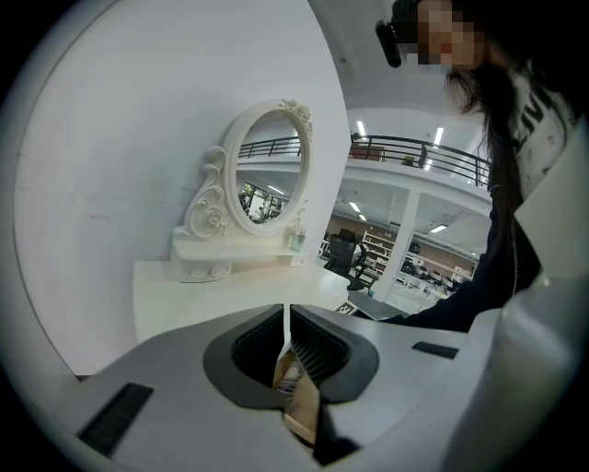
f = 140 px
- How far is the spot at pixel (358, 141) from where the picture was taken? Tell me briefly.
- Estimated at 9.9 feet.
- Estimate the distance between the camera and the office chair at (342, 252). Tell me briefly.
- Roughly 6.8 feet.
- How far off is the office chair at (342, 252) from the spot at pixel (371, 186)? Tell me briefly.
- That's roughly 6.4 feet.
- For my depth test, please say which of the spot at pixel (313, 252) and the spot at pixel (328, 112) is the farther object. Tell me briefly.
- the spot at pixel (313, 252)
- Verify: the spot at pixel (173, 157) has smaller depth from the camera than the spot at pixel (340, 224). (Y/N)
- Y
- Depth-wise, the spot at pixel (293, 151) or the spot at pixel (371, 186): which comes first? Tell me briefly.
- The spot at pixel (293, 151), I think.
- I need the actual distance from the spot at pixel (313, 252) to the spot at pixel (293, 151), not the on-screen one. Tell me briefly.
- Approximately 2.8 feet.
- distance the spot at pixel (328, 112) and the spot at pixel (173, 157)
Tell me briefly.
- ~3.3 feet
